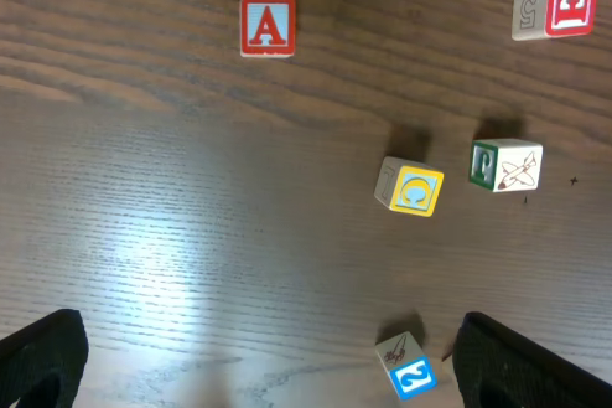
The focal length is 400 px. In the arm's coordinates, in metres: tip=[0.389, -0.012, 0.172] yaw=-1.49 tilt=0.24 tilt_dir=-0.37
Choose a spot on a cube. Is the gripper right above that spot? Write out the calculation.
Cube: at (268, 29)
Spot straight below the gripper: (236, 174)
Gap right in the image ≈ 0.017 m
Gap up in the image ≈ 0.087 m
Image right, in the arm's axes = (cos(yaw), sin(yaw)) = (cos(-1.49), sin(-1.49)) = (0.081, -0.997)
Image up, in the arm's axes = (-sin(yaw), cos(yaw)) = (0.997, 0.081)
Move = gap right * image right + gap up * image up = 0.017 * (0.081, -0.997) + 0.087 * (0.997, 0.081) = (0.088, -0.010) m
Target = tip + move = (0.389, -0.012) + (0.088, -0.010) = (0.477, -0.022) m
Length of the move = sqrt(0.088^2 + (-0.010)^2) = 0.089 m
Lined up (within 0.02 m)? 0.089 >= 0.02, so no
